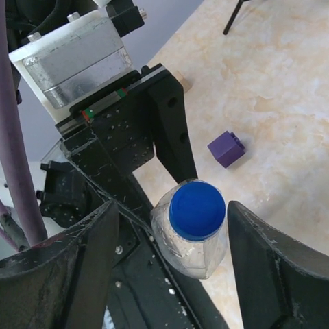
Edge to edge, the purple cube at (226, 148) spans 0.05 m.
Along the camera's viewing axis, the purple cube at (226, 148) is 0.43 m out.
